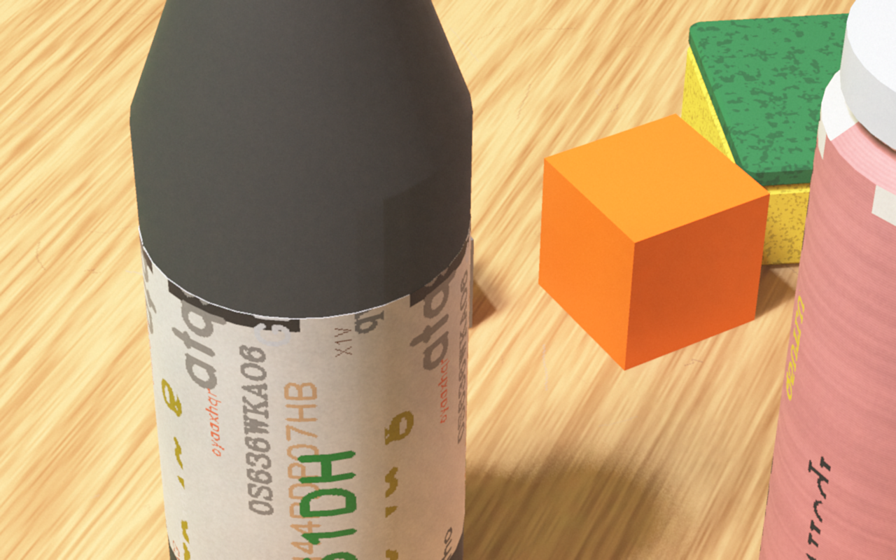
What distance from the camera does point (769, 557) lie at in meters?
0.471

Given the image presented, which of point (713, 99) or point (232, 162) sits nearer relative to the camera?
point (232, 162)

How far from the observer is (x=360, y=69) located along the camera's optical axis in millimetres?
363

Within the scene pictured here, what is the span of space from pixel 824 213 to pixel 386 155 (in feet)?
0.297

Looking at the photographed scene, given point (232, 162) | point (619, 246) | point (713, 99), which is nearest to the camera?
point (232, 162)

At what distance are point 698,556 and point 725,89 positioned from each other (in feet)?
0.474

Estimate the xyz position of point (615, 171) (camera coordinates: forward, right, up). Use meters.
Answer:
(0.547, 0.041, 0.027)

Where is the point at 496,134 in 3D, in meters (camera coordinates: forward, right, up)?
(0.628, 0.014, 0.041)

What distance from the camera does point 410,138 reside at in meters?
0.372

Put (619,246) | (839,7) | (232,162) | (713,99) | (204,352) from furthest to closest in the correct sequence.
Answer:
(839,7) > (713,99) > (619,246) > (204,352) > (232,162)

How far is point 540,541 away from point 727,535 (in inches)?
1.67

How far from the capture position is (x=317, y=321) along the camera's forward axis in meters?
0.383

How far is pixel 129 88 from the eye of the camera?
645 mm

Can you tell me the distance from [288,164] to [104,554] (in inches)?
6.41

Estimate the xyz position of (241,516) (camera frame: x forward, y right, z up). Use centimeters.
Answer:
(41.5, -3.8, -4.4)

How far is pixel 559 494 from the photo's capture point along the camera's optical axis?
51.5 cm

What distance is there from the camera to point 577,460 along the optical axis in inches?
20.61

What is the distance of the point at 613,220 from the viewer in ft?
1.743

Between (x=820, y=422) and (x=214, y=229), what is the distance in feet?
0.430

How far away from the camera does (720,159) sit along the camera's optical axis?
1.809 ft

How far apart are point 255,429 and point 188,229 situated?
42mm

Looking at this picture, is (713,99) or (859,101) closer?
(859,101)
